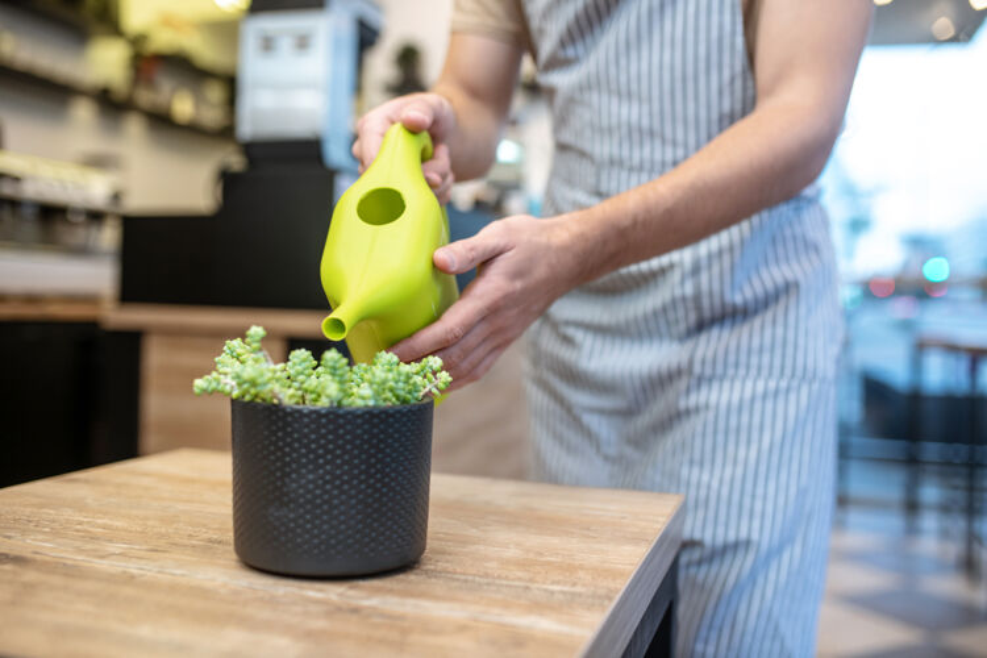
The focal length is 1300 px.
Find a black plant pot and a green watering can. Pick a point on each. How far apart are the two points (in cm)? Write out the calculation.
Black plant pot: at (330, 487), depth ≈ 92.8 cm
Green watering can: at (387, 250), depth ≈ 103.5 cm
Difference in the image plane ≈ 17.8 cm
Depth difference = 103.5 - 92.8 = 10.7 cm
Total distance = √(difference in the image plane² + depth difference²) = √(17.8² + 10.7²) = 20.8 cm
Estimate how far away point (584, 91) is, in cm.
155.1
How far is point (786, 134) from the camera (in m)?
1.271
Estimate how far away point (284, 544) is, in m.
0.933
